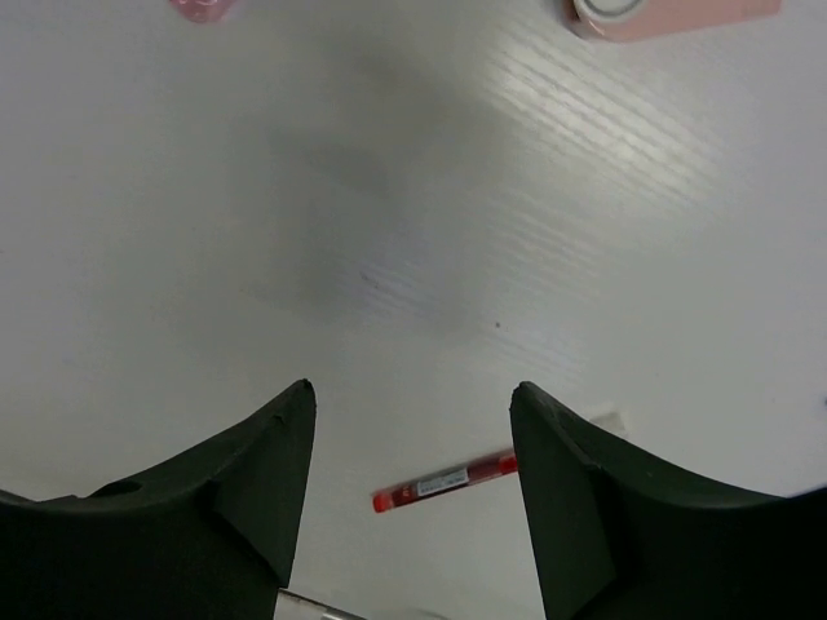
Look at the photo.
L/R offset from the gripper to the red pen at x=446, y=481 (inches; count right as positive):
+0.6
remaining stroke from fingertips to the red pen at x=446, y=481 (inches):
1.2
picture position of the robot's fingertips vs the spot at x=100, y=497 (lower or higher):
higher
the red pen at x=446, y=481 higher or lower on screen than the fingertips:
lower
